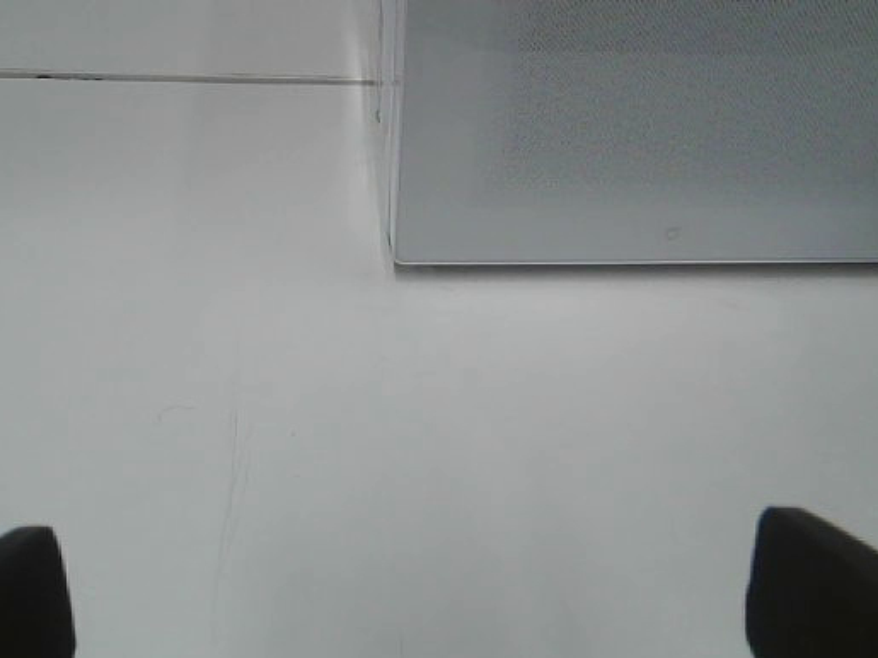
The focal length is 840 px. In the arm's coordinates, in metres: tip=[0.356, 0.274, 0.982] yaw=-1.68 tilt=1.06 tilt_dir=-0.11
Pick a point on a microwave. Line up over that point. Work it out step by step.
Microwave: at (681, 121)
Going straight down, the gripper lands: below the image
Error right in the image ≈ 0.144 m
Error up in the image ≈ 0.340 m
Image right, in the arm's axes = (cos(yaw), sin(yaw)) = (cos(-1.68), sin(-1.68)) = (-0.109, -0.994)
Image up, in the arm's axes = (-sin(yaw), cos(yaw)) = (0.994, -0.109)
Move = error right × image right + error up × image up = 0.144 × (-0.109, -0.994) + 0.340 × (0.994, -0.109) = (0.322, -0.180) m
Target = tip + move = (0.356, 0.274) + (0.322, -0.180) = (0.678, 0.094) m
Distance to move = √(0.322² + (-0.180)²) = 0.369 m
Lined up to begin with (within 0.02 m)? 0.369 ≥ 0.02, so no
